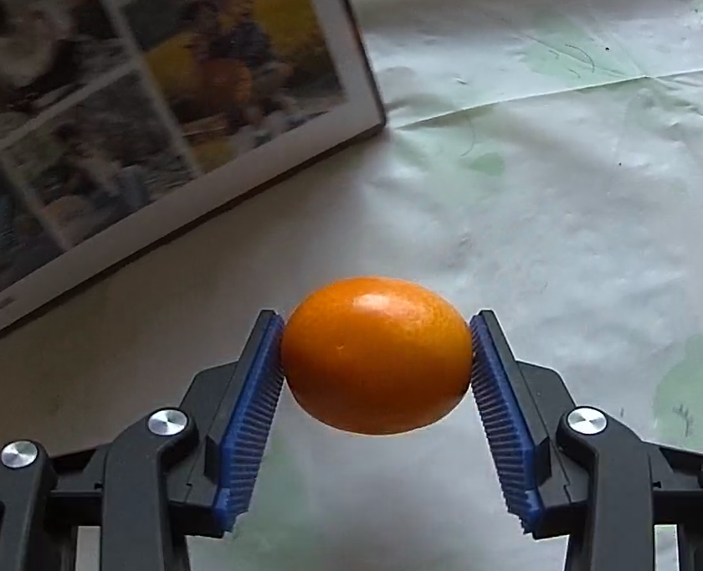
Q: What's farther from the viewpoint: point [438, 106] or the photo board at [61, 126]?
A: point [438, 106]
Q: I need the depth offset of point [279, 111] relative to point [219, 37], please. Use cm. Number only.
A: 3
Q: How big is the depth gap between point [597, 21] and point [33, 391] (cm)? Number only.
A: 4
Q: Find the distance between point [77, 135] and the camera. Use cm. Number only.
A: 17
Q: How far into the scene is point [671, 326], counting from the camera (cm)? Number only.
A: 15
